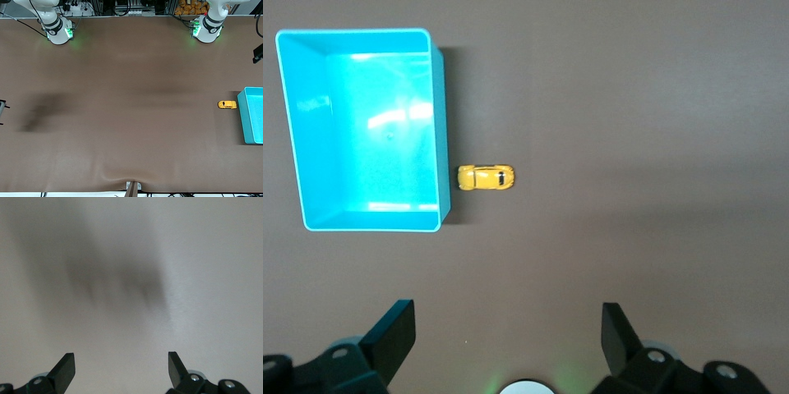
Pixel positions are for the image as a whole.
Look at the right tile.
### Measure the sideways offset of the car at (485, 177) from the jaws. (in inches)
left: 2.8

### Depth reading at the car at (485, 177) (inches)? Number only.
23.4

